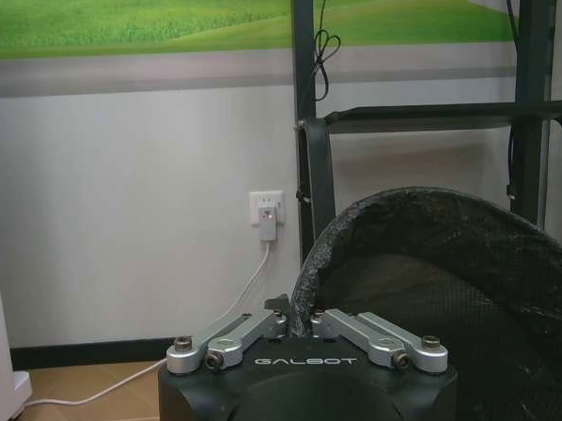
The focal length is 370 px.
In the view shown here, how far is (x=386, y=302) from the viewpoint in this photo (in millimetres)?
264

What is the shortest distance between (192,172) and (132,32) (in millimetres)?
349

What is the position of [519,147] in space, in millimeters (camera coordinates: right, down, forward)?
(548, -146, 862)

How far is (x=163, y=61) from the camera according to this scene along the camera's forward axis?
87.5 cm

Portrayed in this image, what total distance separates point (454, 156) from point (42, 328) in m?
1.150

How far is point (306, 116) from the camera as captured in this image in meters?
0.774

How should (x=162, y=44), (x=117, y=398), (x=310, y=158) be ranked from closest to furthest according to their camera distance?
(x=310, y=158)
(x=117, y=398)
(x=162, y=44)

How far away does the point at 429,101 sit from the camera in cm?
93.4

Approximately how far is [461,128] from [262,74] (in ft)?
1.571

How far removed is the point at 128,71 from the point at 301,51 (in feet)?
1.369

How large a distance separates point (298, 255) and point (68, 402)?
623 mm

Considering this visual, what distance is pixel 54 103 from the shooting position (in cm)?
86.8

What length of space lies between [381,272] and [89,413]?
0.783m

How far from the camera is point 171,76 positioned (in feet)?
2.890

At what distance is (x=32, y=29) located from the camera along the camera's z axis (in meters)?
0.845

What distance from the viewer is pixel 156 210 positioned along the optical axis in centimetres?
91.8

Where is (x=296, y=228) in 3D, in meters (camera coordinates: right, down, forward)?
(0.038, 0.048, 0.948)

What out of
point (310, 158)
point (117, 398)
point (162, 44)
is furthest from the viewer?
point (162, 44)

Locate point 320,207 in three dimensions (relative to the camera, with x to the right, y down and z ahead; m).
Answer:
(0.070, -0.005, 0.663)

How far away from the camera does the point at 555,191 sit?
0.952 meters

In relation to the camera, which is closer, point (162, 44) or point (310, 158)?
point (310, 158)

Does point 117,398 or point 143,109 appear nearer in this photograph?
point 117,398

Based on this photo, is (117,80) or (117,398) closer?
(117,398)
